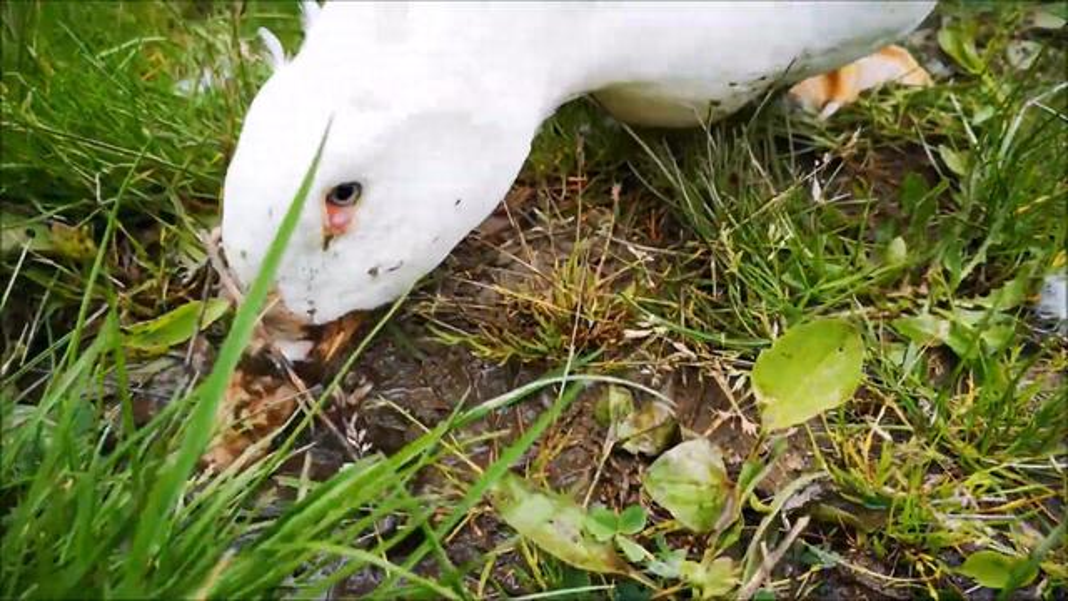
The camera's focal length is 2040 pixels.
Depth estimate for the broad green leaf at x=554, y=526, please. Give it in cm. Just the number.
Answer: 45.7
